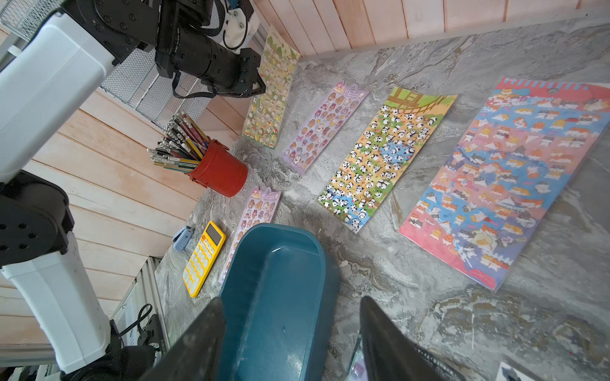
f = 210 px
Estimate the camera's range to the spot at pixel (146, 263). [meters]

0.682

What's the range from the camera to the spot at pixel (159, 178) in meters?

0.650

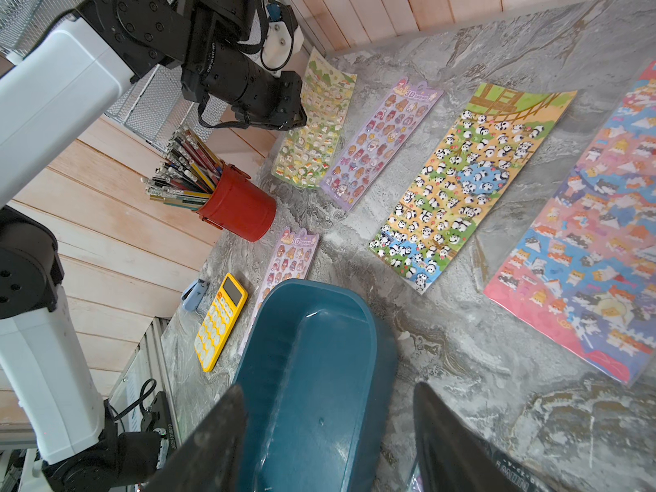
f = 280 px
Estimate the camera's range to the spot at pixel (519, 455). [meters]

0.191

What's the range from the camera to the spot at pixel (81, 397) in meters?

0.305

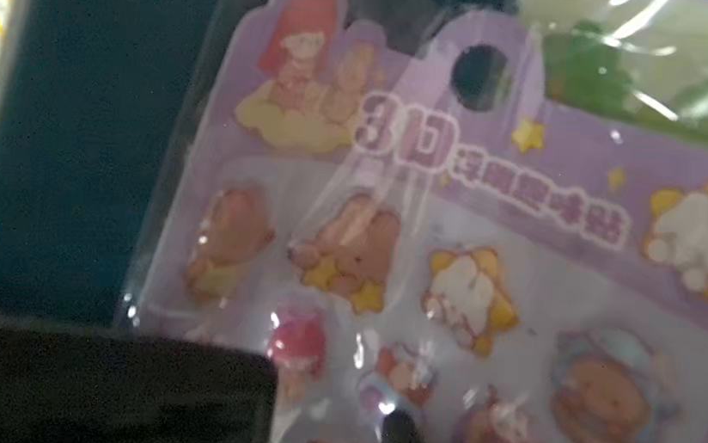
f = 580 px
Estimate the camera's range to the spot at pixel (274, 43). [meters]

0.105

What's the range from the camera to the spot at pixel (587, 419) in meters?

0.098

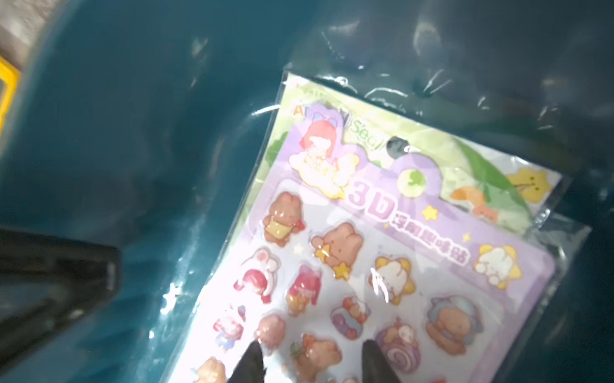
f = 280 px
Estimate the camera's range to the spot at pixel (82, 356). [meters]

0.113

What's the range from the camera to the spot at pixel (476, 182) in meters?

0.097

